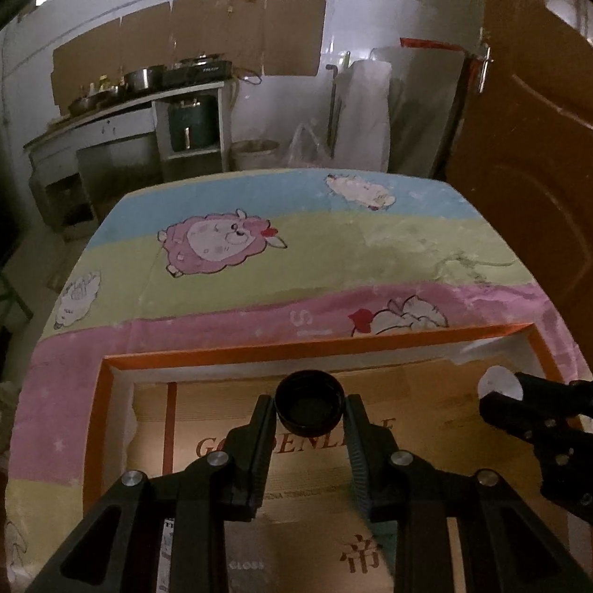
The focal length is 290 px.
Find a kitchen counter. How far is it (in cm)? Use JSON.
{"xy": [136, 113], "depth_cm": 87.1}
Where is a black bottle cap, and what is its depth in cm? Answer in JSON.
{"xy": [310, 402], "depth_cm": 13.0}
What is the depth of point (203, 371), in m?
0.159
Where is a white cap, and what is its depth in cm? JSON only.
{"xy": [498, 382], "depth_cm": 14.6}
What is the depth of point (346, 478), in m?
0.137
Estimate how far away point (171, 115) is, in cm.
101.5
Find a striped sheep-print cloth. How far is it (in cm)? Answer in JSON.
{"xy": [291, 245], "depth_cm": 26.0}
